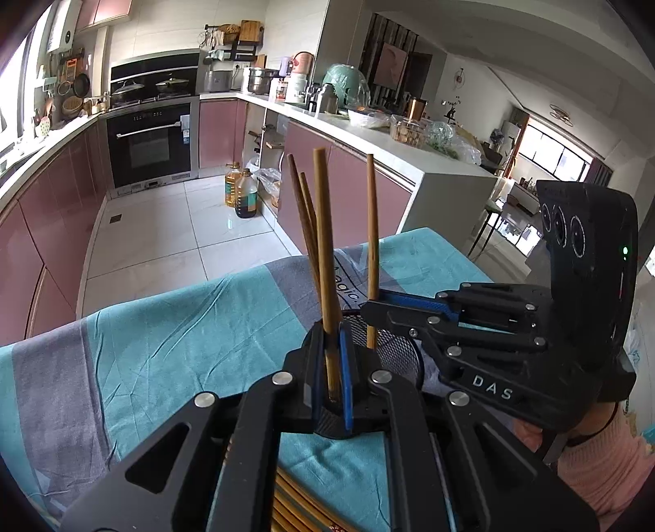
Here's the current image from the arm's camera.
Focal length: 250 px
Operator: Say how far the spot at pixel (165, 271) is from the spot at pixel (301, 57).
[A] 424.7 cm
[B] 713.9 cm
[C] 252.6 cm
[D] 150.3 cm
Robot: D
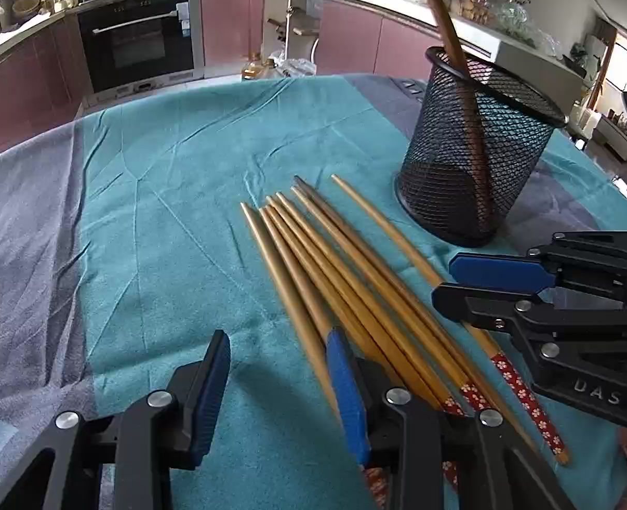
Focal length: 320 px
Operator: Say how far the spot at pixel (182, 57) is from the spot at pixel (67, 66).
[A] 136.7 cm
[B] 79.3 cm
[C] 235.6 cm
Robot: B
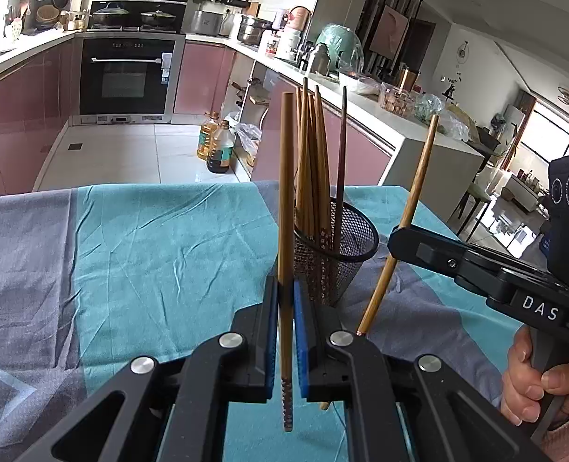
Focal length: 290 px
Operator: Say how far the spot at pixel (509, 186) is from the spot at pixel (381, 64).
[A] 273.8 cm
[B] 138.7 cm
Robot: A
